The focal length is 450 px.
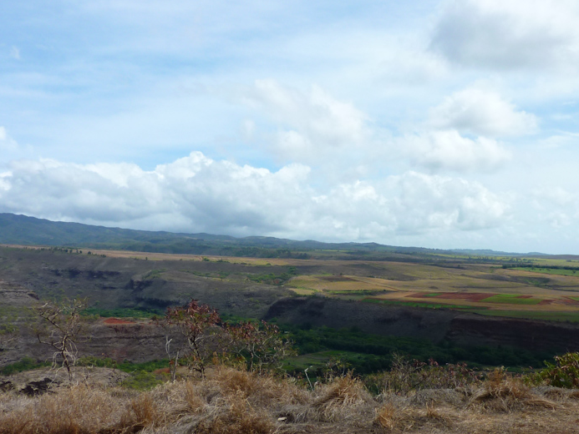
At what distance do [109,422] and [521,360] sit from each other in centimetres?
5214

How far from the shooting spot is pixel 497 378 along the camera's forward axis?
892 cm

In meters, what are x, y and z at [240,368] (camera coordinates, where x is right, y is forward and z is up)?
(-1.07, 10.12, -3.44)

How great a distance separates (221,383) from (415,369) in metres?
19.7

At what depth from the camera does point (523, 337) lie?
171ft

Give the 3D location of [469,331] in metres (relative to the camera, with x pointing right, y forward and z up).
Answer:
(23.99, 57.12, -15.48)

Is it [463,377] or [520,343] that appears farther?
[520,343]

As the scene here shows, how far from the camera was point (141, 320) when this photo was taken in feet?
227

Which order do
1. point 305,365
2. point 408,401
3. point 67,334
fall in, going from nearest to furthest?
point 408,401 → point 67,334 → point 305,365

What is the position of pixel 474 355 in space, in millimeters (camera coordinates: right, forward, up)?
(22690, 52334, -17224)

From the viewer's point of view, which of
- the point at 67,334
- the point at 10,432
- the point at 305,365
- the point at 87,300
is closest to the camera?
the point at 10,432

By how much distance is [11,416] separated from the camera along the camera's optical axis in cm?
756

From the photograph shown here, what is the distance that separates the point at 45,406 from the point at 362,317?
6807 cm

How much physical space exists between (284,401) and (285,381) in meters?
1.23

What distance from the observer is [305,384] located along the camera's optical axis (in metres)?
10.8

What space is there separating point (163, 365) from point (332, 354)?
21.0m

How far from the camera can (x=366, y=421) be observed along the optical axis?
25.4 feet

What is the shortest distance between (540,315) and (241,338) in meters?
55.4

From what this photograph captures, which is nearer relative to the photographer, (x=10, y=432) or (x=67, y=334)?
(x=10, y=432)

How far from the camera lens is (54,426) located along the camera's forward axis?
291 inches

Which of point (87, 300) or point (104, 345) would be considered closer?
point (87, 300)

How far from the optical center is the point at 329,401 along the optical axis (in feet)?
27.8

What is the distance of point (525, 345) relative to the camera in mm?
50807
